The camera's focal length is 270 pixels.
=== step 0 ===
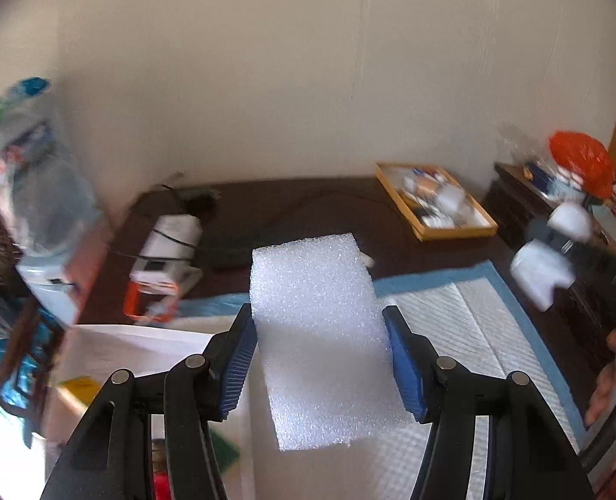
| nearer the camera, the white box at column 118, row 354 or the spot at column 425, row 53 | The white box at column 118, row 354. |
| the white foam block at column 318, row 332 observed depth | 10.5 cm. |
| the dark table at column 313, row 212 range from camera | 53.3 cm. |
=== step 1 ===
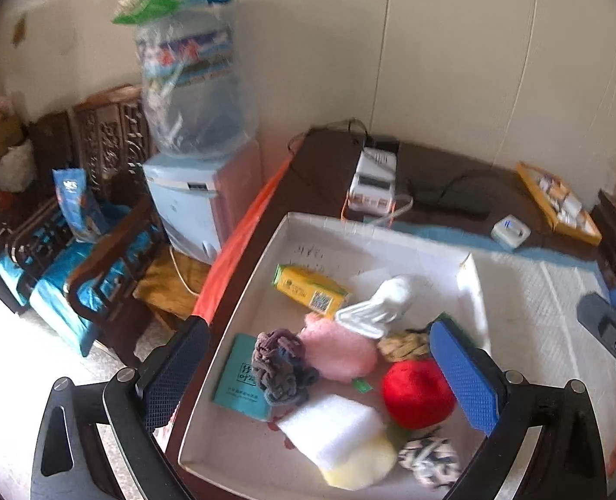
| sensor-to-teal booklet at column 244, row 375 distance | 20.3 cm. |
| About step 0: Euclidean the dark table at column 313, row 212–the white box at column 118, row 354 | 42.8 cm. |
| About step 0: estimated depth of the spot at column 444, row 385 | 6.3 cm. |
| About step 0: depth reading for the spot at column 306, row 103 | 55.6 cm. |
